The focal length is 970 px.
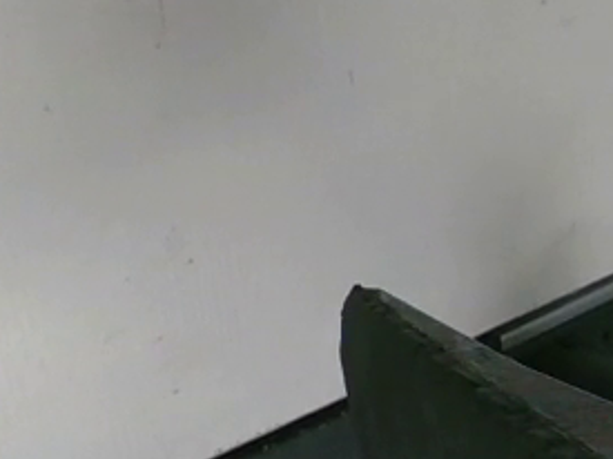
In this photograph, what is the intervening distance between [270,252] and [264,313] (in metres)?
0.031

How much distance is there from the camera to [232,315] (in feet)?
1.603

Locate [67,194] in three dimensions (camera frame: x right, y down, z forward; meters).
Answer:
(-0.106, -0.015, 0.417)

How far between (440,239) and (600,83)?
160mm

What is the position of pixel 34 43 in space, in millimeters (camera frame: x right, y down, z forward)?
(-115, -79, 396)

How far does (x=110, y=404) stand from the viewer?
44.7 centimetres

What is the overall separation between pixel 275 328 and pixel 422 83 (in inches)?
6.21

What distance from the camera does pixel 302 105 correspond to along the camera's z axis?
0.499 metres

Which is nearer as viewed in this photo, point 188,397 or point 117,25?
point 117,25

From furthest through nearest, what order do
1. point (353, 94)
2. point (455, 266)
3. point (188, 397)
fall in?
point (455, 266)
point (353, 94)
point (188, 397)

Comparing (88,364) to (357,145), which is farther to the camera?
(357,145)

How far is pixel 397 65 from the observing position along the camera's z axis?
1.768 feet

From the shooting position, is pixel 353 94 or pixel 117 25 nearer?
pixel 117 25

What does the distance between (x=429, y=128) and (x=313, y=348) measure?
138 millimetres

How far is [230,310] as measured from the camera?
0.487 m

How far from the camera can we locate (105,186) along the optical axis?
1.408ft

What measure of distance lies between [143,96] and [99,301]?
0.315 feet

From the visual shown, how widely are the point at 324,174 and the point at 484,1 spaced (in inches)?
5.80

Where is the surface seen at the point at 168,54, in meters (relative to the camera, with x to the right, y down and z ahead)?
(-0.065, -0.080, 0.442)

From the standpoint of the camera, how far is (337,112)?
1.690 ft

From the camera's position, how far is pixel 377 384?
140 millimetres

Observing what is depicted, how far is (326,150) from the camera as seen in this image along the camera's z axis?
514 millimetres

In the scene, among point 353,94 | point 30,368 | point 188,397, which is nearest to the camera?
point 30,368
